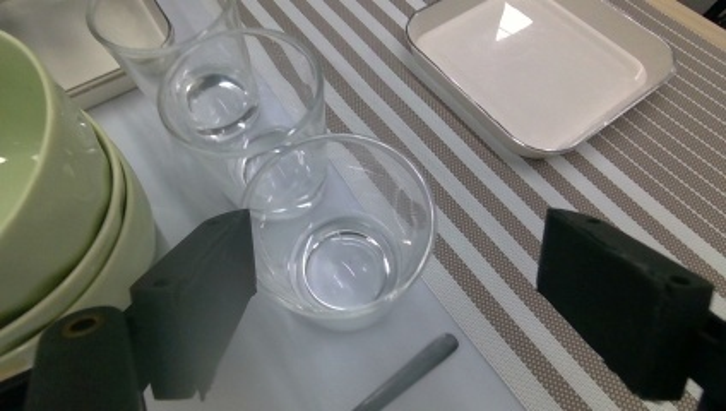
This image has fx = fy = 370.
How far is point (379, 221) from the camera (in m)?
0.23
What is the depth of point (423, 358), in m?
0.19
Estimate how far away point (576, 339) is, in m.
0.20
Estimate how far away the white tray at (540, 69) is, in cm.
25.4
